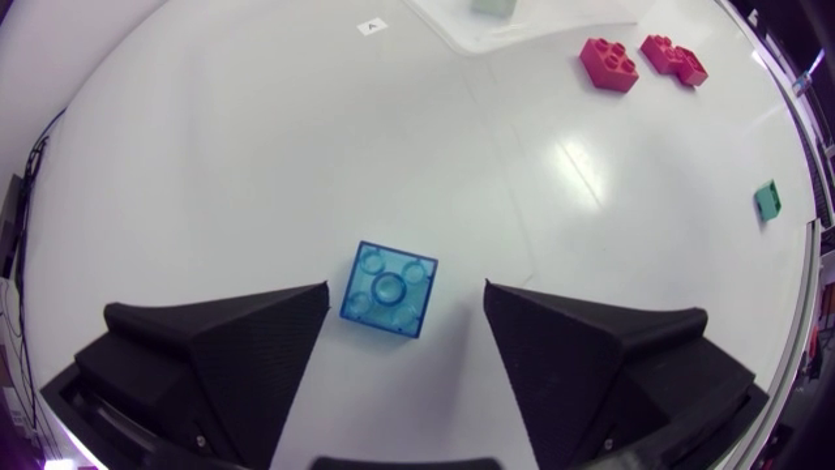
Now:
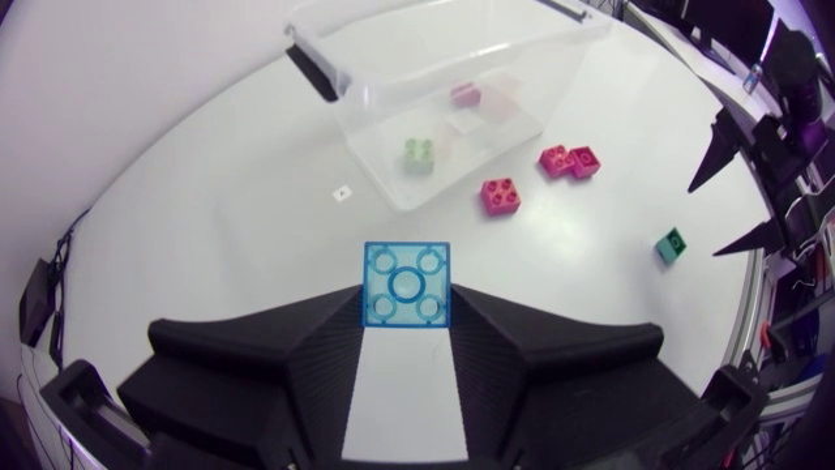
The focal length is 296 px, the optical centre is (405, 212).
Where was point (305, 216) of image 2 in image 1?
[309, 53]
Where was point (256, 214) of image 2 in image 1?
[237, 59]
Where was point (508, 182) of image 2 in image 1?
[621, 47]
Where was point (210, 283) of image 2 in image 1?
[156, 158]
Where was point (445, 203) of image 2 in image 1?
[532, 55]
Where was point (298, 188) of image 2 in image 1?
[304, 24]
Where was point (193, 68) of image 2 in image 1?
out of view
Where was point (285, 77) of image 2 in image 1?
out of view
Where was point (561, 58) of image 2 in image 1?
out of view
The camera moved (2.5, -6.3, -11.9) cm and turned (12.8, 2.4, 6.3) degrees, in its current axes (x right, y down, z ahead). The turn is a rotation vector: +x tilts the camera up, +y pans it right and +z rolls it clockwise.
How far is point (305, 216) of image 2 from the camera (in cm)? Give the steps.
In image 1: (309, 53)
Lens distortion: too large to triangulate
Depth by eye ~ 30.8 cm
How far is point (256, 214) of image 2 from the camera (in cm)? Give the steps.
In image 1: (237, 59)
Lens distortion: too large to triangulate
Depth by eye ~ 31.3 cm
